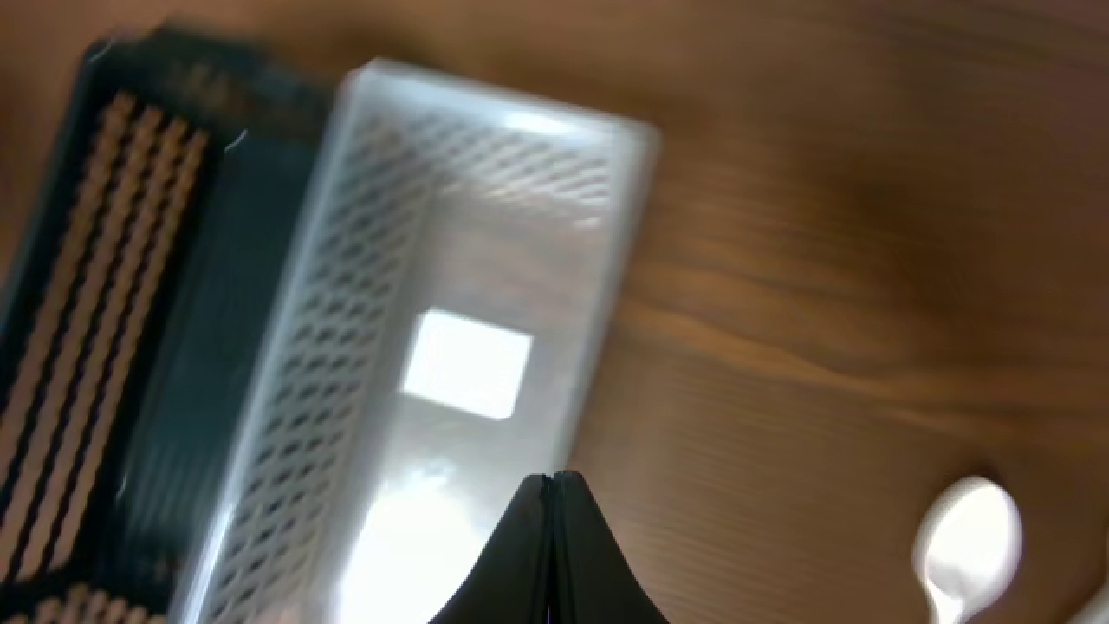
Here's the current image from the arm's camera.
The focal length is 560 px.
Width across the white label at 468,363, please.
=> That'd be about 0.062 meters.
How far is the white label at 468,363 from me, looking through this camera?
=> The camera is 0.301 meters from the white label at 468,363.
